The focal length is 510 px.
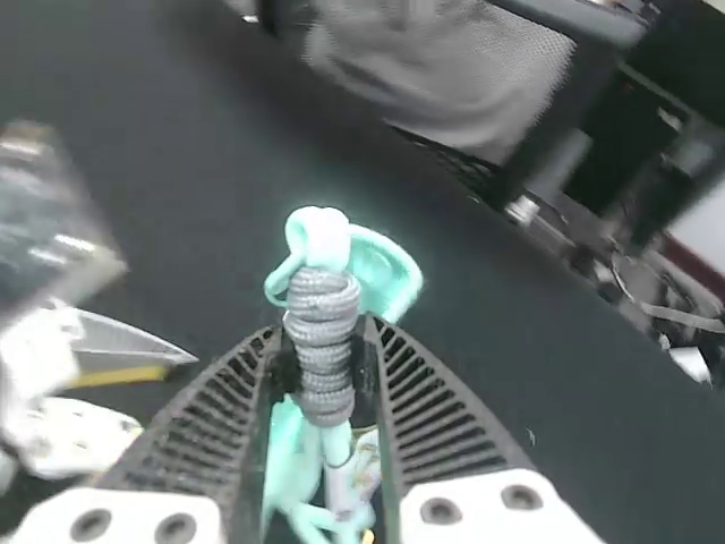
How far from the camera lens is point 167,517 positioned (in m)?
0.072

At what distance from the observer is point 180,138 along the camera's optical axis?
1.377ft

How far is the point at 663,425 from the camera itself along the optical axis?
39.1 cm

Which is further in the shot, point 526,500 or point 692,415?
point 692,415

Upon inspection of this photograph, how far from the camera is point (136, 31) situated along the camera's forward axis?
477 millimetres

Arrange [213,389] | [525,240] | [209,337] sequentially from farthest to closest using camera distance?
[525,240] → [209,337] → [213,389]

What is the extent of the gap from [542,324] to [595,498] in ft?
0.426

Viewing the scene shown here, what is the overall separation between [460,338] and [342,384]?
0.262 meters

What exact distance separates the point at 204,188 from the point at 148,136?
6.8 cm

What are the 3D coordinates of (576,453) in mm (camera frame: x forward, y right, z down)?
(359, 138, 127)

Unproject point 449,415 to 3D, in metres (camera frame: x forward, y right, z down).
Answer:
(0.101, 0.014, 0.028)

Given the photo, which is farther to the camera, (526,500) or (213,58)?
(213,58)

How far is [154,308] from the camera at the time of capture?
0.336 m

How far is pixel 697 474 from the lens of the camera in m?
0.375

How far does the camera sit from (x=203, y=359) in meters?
0.324

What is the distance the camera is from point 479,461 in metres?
0.088

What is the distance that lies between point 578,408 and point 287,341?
31.5 cm

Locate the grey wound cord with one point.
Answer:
[323, 299]
